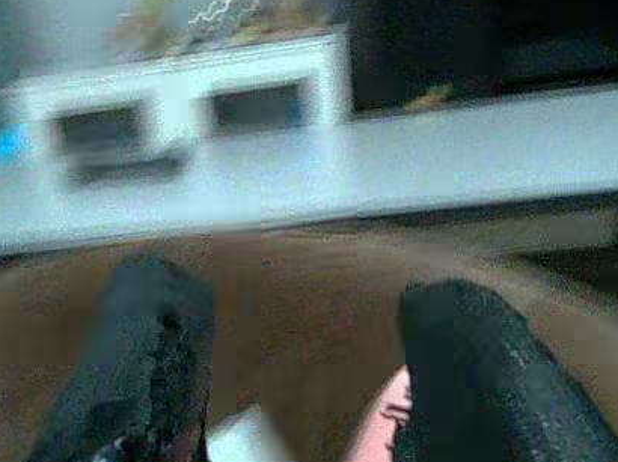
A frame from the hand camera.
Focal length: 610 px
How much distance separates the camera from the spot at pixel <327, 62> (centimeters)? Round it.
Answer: About 128cm.
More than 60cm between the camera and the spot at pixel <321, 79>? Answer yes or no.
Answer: Yes.
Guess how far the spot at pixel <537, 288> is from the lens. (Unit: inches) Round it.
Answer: About 19in.
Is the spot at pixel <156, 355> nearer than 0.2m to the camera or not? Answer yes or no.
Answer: Yes.
